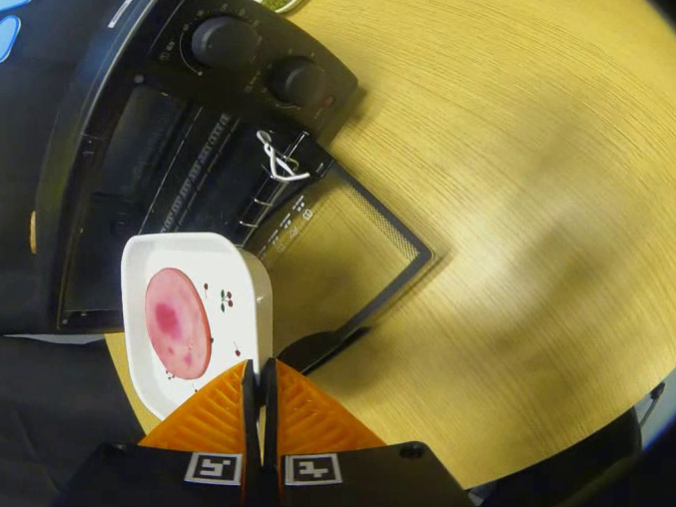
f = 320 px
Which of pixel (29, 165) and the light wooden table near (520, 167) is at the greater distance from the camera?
Pixel (29, 165).
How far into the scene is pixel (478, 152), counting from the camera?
Roughly 20.7 cm.
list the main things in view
toaster oven, white dish, pink oval item, wooden table, orange-and-black gripper
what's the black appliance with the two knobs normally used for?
It's a toaster oven, used for toasting, baking or heating food.
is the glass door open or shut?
It's open, folded down over the table.
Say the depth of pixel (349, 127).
Roughly 26.8 cm.
